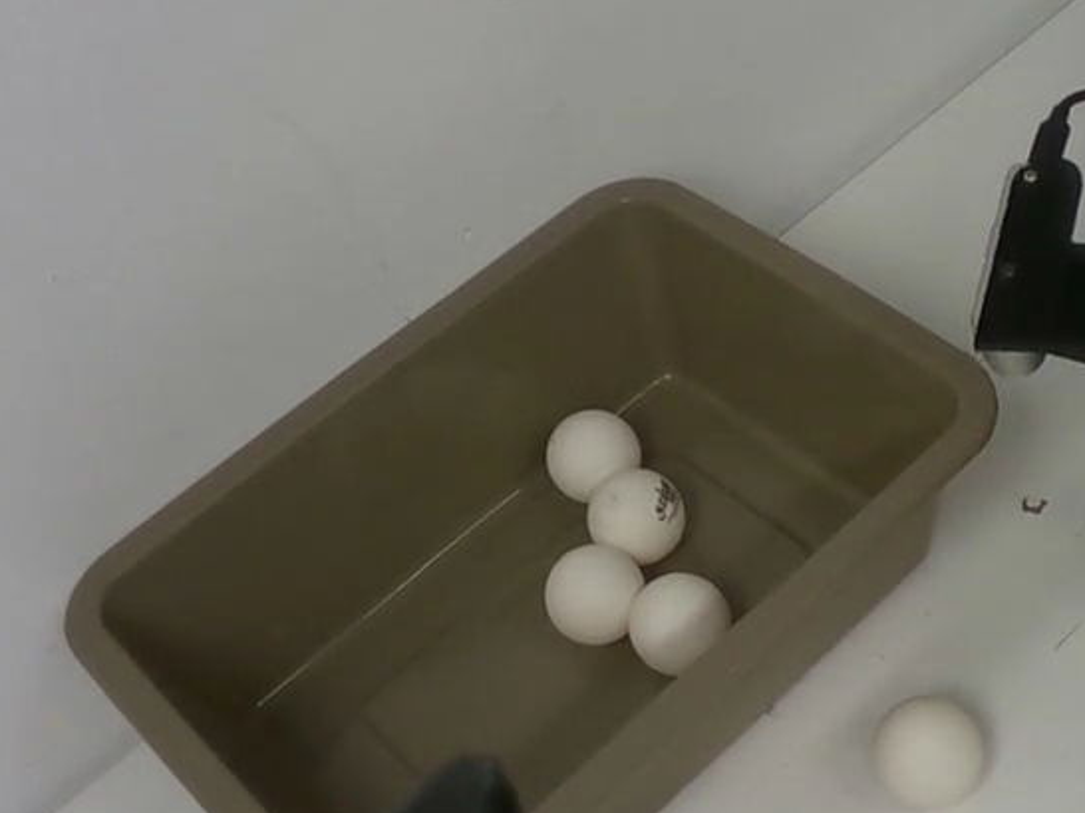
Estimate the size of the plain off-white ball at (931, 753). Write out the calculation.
Physical size ≈ 3.9 cm
Opposite edges: (875, 753), (986, 753)
Size in pixels = 986 - 875 = 111 px
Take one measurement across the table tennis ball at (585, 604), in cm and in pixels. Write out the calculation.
Physical size ≈ 3.9 cm
Opposite edges: (573, 641), (606, 547)
Size in pixels = sqrt((606 - 573)^2 + (641 - 547)^2) = 100 px
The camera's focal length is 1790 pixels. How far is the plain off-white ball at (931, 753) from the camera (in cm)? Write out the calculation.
Distance from the camera = focal length * physical size / size in pixels = 1790 * 3.9 / 111 = 62.9 cm
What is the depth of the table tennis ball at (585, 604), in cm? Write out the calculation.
Distance from the camera = focal length * physical size / size in pixels = 1790 * 3.9 / 100 = 69.8 cm
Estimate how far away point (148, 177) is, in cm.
61.7
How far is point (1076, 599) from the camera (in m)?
0.697
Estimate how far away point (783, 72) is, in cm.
81.9
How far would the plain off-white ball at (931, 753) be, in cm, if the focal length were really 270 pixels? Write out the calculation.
Distance from the camera = focal length * physical size / size in pixels = 270 * 3.9 / 111 = 9.5 cm
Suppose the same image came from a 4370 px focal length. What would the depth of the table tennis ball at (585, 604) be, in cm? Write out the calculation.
Distance from the camera = focal length * physical size / size in pixels = 4370 * 3.9 / 100 = 170.4 cm
